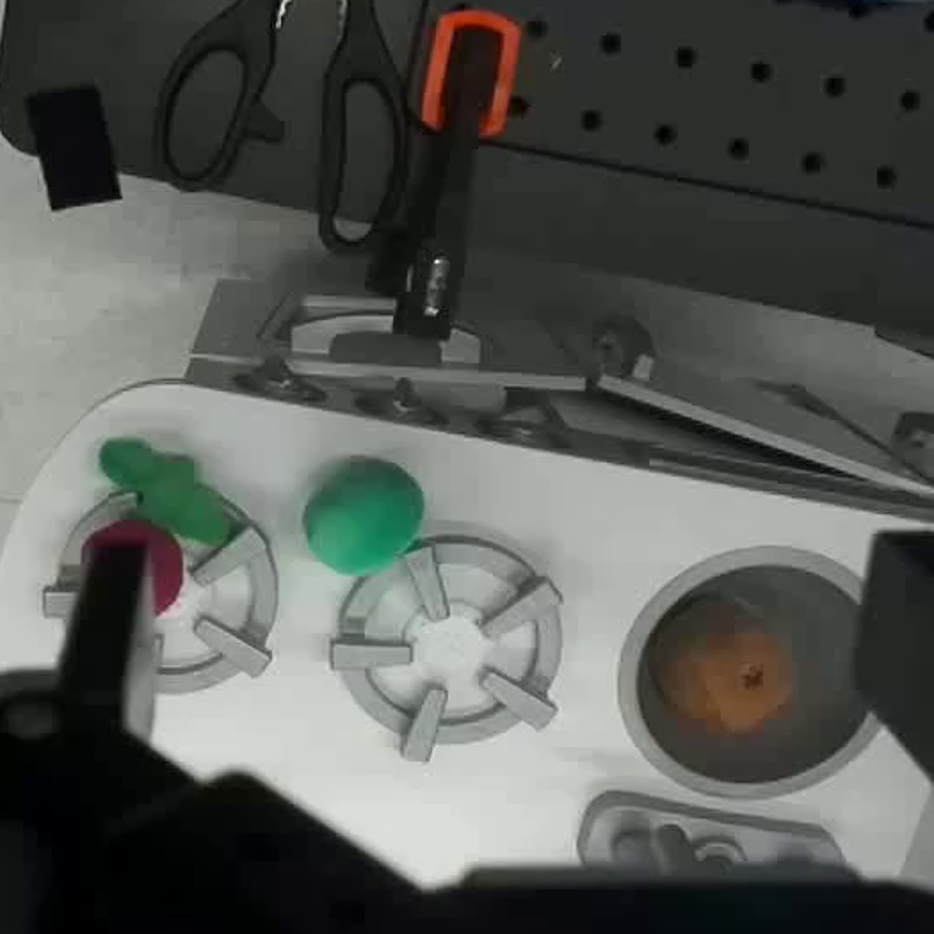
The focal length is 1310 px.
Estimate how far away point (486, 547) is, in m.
0.765
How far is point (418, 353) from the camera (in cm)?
87.2
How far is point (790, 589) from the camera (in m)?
0.770
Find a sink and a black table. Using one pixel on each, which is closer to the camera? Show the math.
Sink: pixel (641, 724), depth: about 78.6 cm
Black table: pixel (742, 166), depth: about 56.1 cm
Comparison: 56.1 < 78.6
Closer: black table
